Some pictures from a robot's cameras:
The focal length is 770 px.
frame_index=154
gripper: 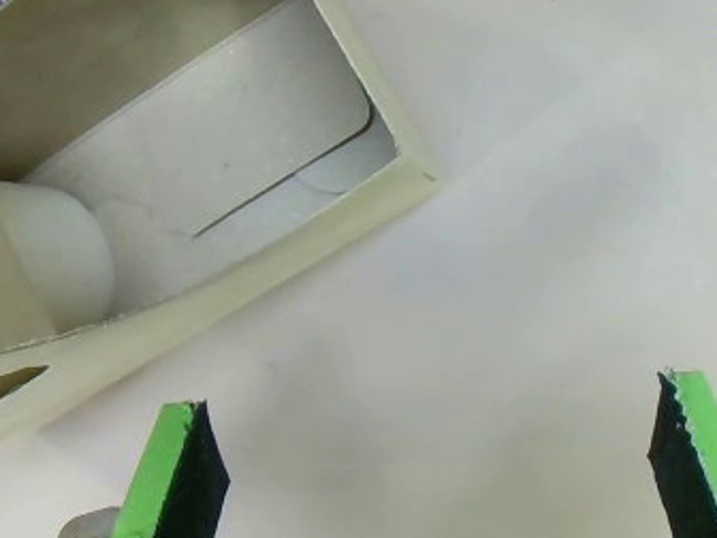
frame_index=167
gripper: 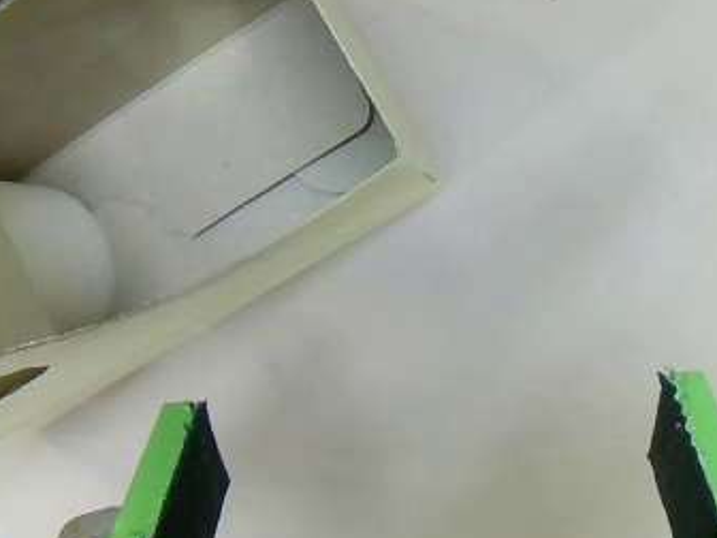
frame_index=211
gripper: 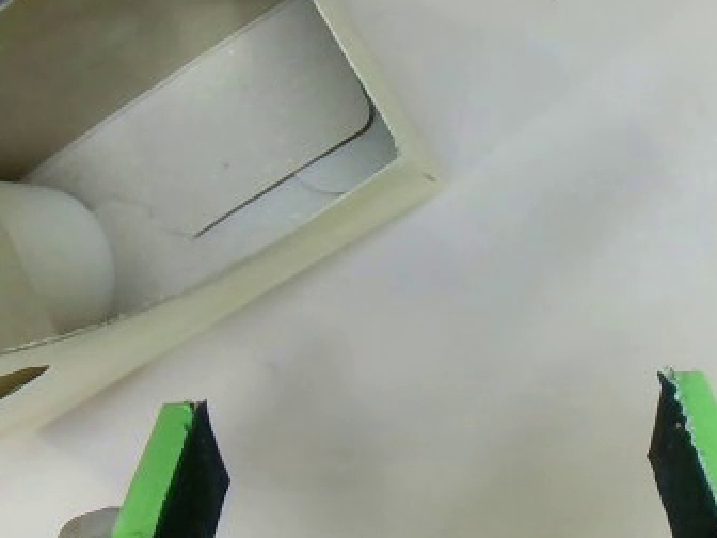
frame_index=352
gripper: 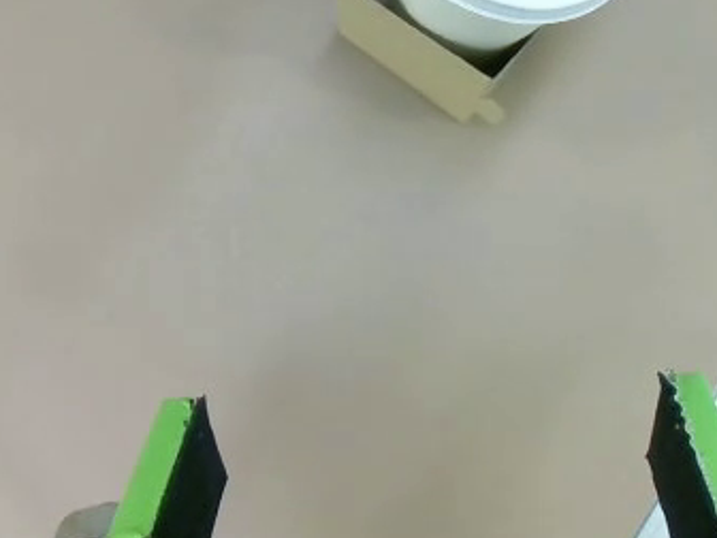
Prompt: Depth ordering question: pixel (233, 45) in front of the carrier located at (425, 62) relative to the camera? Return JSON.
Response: {"result": false}

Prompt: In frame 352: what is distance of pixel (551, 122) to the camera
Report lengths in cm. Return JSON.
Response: {"result_cm": 39.4}

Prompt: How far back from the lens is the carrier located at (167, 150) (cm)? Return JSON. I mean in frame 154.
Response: {"result_cm": 26.3}

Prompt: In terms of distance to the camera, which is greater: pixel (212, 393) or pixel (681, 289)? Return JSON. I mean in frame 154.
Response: {"result": "pixel (212, 393)"}

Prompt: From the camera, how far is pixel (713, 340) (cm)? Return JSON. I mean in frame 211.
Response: {"result_cm": 22.4}

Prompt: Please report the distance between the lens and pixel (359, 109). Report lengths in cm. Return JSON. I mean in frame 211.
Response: {"result_cm": 24.7}

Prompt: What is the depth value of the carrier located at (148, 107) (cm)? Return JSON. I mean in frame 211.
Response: {"result_cm": 26.4}

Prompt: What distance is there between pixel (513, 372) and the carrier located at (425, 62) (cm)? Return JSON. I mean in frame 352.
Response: {"result_cm": 16.7}

